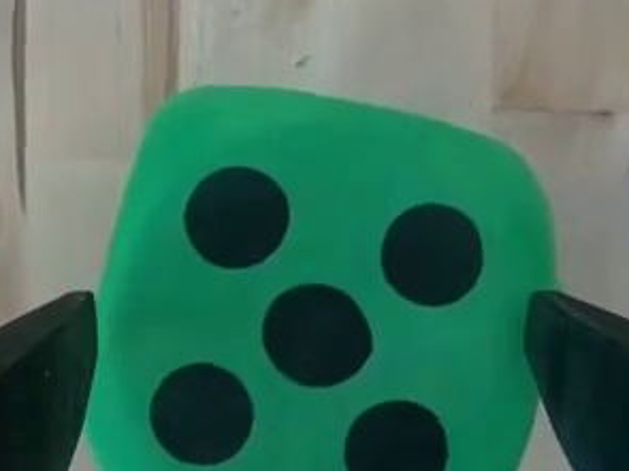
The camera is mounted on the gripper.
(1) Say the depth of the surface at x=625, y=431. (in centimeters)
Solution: 8.9 cm, roughly.
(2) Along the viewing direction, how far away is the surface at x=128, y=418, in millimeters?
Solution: 110 mm from the camera.
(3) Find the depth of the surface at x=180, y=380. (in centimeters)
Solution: That's 11.0 cm.
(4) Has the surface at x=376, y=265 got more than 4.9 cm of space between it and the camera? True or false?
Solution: True.
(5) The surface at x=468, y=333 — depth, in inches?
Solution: Roughly 4.5 in from the viewpoint.
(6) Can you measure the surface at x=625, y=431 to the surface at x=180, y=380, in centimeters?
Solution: Straight line: 6.3 cm.
